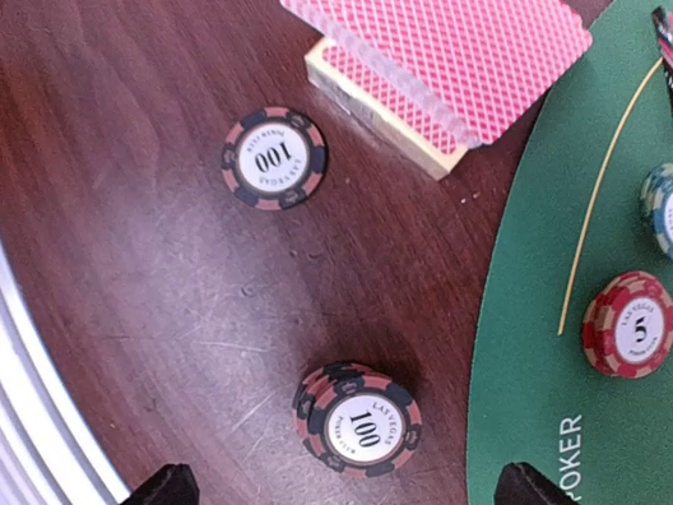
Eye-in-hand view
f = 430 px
(1) If the red chip near (629, 324) and the pink-backed cards near (436, 37) were packed into a tray keeping their left-to-right order from the photo, which end would the pink-backed cards near (436, 37) go in, left or right?
1) right
2) left
Solution: 2
(2) Which way would a fan aimed from the pink-backed cards near (436, 37) at the red chip near (629, 324) push the air, right or left as seen by the camera?
1) left
2) right
Solution: 2
